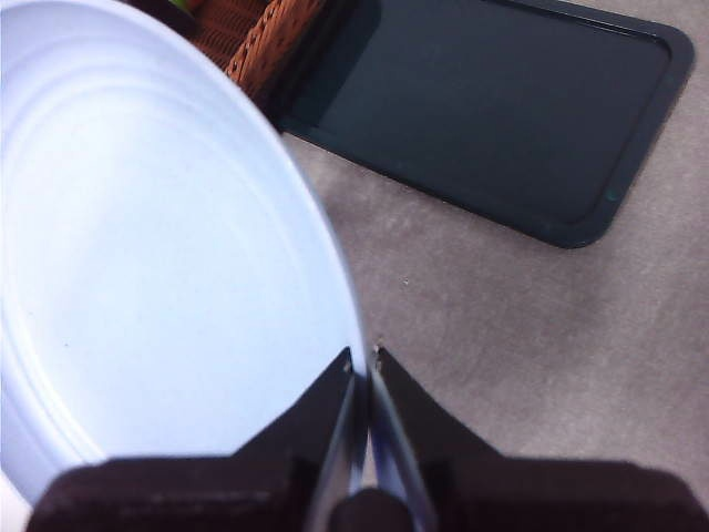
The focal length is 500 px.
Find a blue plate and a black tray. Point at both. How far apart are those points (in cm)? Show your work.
Blue plate: pixel (156, 255), depth ≈ 16.8 cm
Black tray: pixel (487, 100), depth ≈ 35.1 cm
Offset across the image ≈ 19.2 cm
Depth offset = 35.1 − 16.8 = 18.3 cm
Total distance = √(offset across the image² + depth offset²) = √(19.2² + 18.3²) = 26.5 cm
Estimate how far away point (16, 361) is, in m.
0.196
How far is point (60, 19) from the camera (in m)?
0.141
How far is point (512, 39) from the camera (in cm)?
35.9
